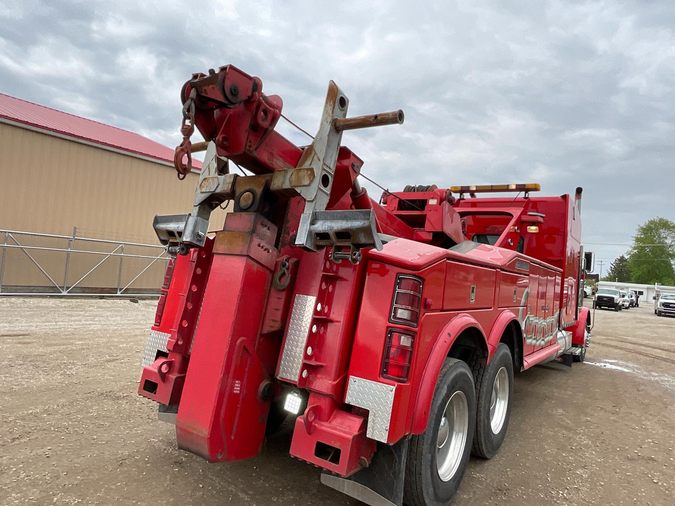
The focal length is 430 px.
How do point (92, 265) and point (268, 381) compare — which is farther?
point (92, 265)

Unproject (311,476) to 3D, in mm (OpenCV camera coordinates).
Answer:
(-187, 1632, 3141)

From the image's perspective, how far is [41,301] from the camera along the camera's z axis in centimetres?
1181

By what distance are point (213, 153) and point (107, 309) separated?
33.6ft

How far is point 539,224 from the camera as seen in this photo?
6129 millimetres

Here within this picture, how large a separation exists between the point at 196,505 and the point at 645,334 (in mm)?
17065

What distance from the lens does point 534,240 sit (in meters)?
6.22

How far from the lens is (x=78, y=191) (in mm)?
14398

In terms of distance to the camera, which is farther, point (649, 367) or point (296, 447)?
point (649, 367)

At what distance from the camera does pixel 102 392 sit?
15.1 ft

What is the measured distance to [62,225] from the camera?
14.1 metres

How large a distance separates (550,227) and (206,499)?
18.0 ft

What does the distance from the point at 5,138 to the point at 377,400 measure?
49.8 ft

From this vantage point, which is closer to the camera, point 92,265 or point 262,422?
point 262,422

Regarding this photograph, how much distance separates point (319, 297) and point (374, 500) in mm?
1158

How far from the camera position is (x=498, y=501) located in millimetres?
2988

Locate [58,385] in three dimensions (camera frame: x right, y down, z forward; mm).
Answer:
(-3050, 1445, 4707)

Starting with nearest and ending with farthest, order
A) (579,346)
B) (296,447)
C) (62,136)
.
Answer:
(296,447)
(579,346)
(62,136)

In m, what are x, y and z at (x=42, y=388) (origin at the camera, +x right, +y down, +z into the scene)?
(-3.12, 1.43, 4.56)

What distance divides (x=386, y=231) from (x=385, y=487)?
199 centimetres

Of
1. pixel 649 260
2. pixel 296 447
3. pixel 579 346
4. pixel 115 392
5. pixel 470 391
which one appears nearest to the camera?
pixel 296 447

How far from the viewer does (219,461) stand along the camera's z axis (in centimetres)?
239

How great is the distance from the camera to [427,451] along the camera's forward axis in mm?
2545
